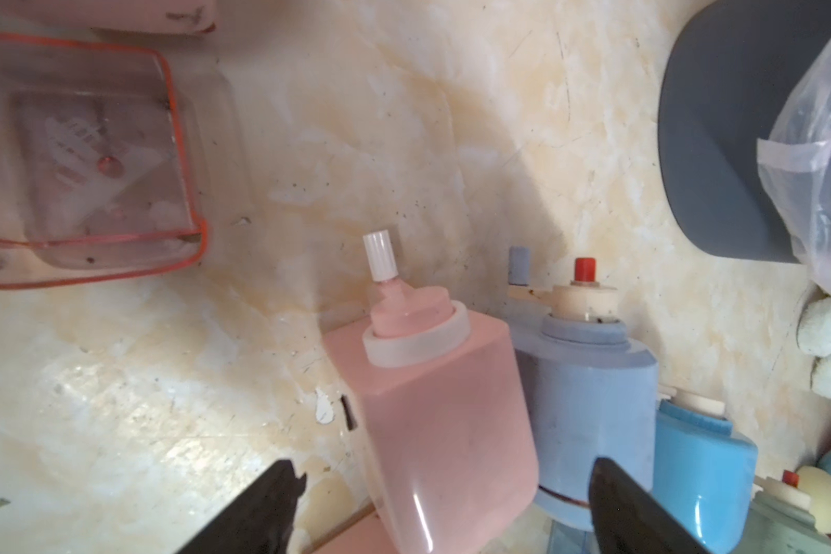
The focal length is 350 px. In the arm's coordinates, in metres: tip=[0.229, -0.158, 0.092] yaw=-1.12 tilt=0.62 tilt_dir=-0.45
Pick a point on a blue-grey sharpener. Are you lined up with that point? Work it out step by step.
Blue-grey sharpener: at (584, 403)
Where the gripper would land, going straight down: (435, 471)
Error right in the picture: about 0.059 m
Error up in the picture: about 0.007 m
Picture right, in the arm's axes = (cos(yaw), sin(yaw)) = (cos(-1.12), sin(-1.12)) = (0.436, -0.900)
Picture up, in the arm's axes = (-sin(yaw), cos(yaw)) = (0.900, 0.436)
Move = error right * picture right + error up * picture up = 0.059 * (0.436, -0.900) + 0.007 * (0.900, 0.436) = (0.032, -0.050) m
Goal = tip + move = (0.229, -0.158) + (0.032, -0.050) = (0.261, -0.208) m
Distance to move = sqrt(0.032^2 + (-0.050)^2) = 0.059 m
Lined up (within 0.02 m)? 0.059 >= 0.02, so no
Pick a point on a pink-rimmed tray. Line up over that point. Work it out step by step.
Pink-rimmed tray: at (64, 154)
Where the gripper would land, going straight down: (435, 471)
Error right in the picture: about -0.094 m
Error up in the picture: about 0.088 m
Picture right, in the arm's axes = (cos(yaw), sin(yaw)) = (cos(-1.12), sin(-1.12)) = (0.436, -0.900)
Picture up, in the arm's axes = (-sin(yaw), cos(yaw)) = (0.900, 0.436)
Move = error right * picture right + error up * picture up = -0.094 * (0.436, -0.900) + 0.088 * (0.900, 0.436) = (0.038, 0.123) m
Goal = tip + move = (0.229, -0.158) + (0.038, 0.123) = (0.267, -0.035) m
Distance to move = sqrt(0.038^2 + 0.123^2) = 0.129 m
Lined up before moving (within 0.02 m)? 0.129 >= 0.02, so no
